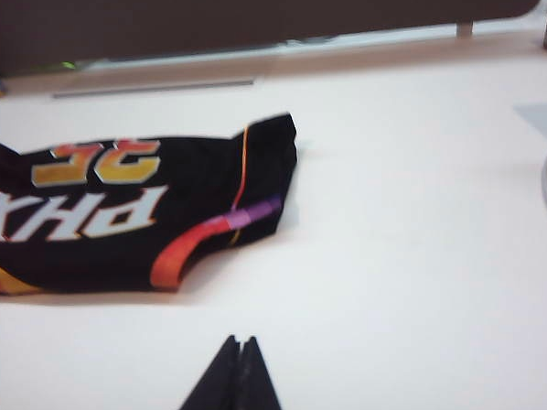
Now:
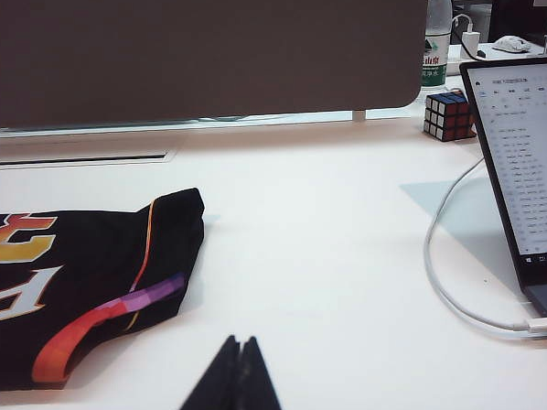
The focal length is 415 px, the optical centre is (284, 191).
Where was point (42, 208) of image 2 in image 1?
[144, 133]
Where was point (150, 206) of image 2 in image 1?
[244, 132]
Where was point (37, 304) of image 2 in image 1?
[149, 219]
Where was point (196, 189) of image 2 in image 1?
[288, 115]
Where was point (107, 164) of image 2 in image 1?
[200, 91]
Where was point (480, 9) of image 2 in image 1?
out of view
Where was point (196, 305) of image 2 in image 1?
[292, 226]
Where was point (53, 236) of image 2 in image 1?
[157, 159]
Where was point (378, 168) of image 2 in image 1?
[487, 89]
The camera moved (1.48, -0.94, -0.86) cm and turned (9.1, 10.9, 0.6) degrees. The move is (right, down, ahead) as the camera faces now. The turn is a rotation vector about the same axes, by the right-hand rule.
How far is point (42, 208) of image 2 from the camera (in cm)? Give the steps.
In image 1: (144, 133)
Lens distortion: small
Without the rotation = (144, 133) rotated by (-9.1, -10.9, -0.6) degrees = (50, 199)
Parallax in y = 199 - 208 = -9 px, too small to triangulate
Depth by eye: about 51.4 cm
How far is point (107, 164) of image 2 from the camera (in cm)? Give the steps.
In image 1: (200, 91)
Lens distortion: small
Without the rotation = (200, 91) rotated by (-9.1, -10.9, -0.6) degrees = (116, 156)
Parallax in x = 116 - 107 = 9 px, too small to triangulate
Depth by eye: about 62.6 cm
